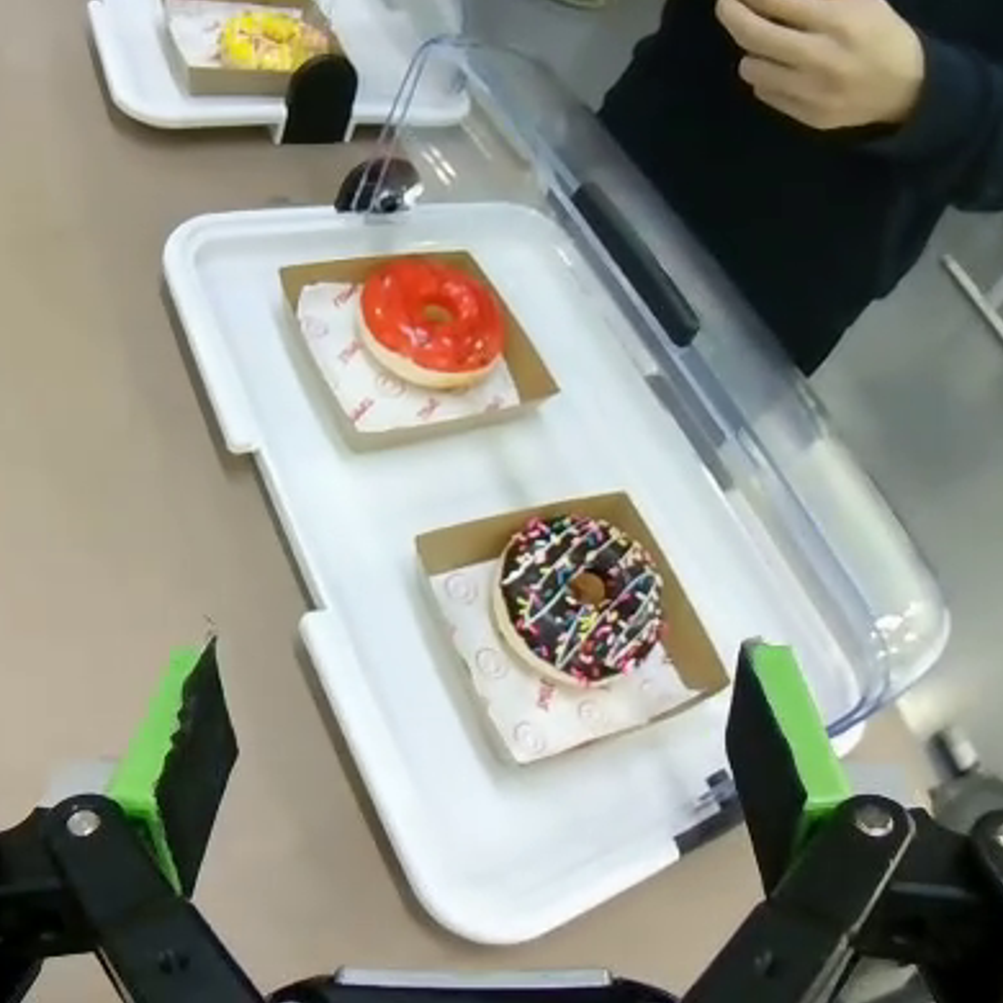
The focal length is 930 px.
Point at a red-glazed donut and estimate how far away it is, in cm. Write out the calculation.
Pixel: (433, 322)
Edges: (361, 312), (503, 336)
Span in pixels = √((503 − 361)² + (336 − 312)²) = 144 px
Real span ≈ 9.0 cm
Distance = focal length × real span / span in pixels = 930 × 9.0 / 144 = 58.1 cm
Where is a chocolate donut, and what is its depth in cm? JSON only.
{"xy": [579, 587], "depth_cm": 48.3}
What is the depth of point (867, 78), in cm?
44.7
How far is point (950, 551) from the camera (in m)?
2.115
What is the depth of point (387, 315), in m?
0.563
